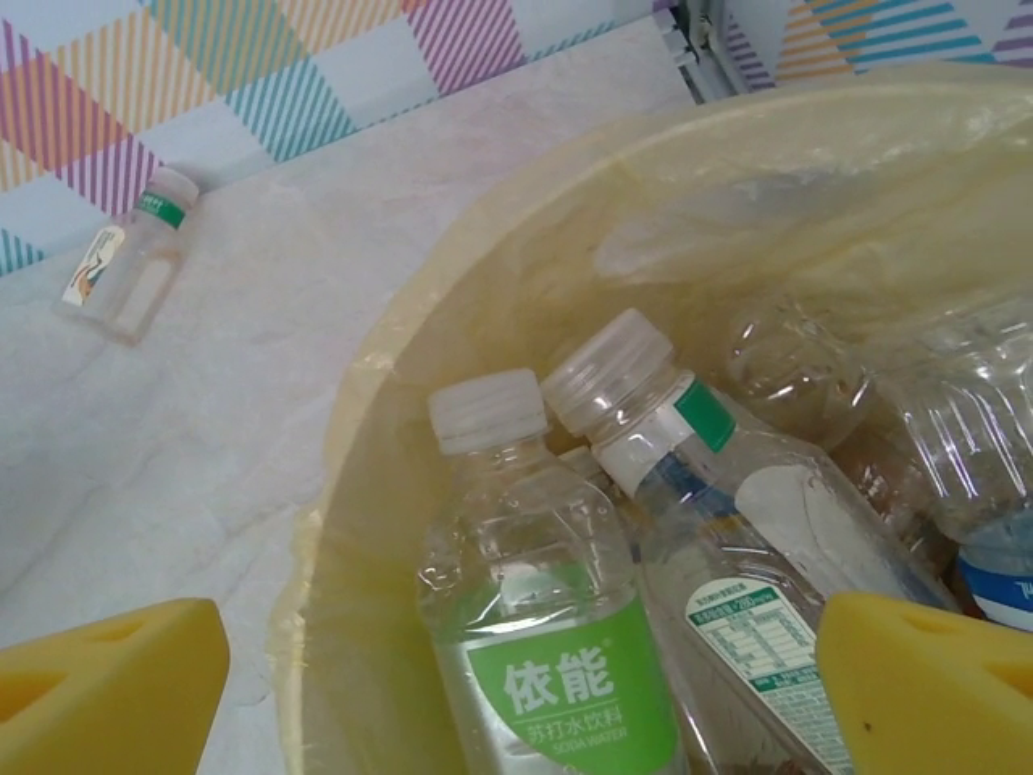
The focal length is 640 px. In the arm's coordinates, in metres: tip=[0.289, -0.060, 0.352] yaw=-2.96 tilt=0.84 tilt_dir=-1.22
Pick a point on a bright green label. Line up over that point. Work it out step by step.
Bright green label: at (541, 645)
Spot straight below the gripper: (572, 630)
Offset right in the picture ≈ -0.008 m
Offset up in the picture ≈ -0.003 m
Picture right, in the arm's axes = (cos(yaw), sin(yaw)) = (cos(-2.96), sin(-2.96)) = (-0.984, -0.181)
Picture up, in the arm's axes = (-sin(yaw), cos(yaw)) = (0.181, -0.984)
Move = offset right × picture right + offset up × picture up = -0.008 × (-0.984, -0.181) + (-0.003) × (0.181, -0.984) = (0.007, 0.004) m
New position = tip + move = (0.289, -0.060) + (0.007, 0.004) = (0.296, -0.056) m
Length of the move = √(0.007² + 0.004²) = 0.008 m
Lined up before moving (within 0.02 m)? 0.008 < 0.02, so yes
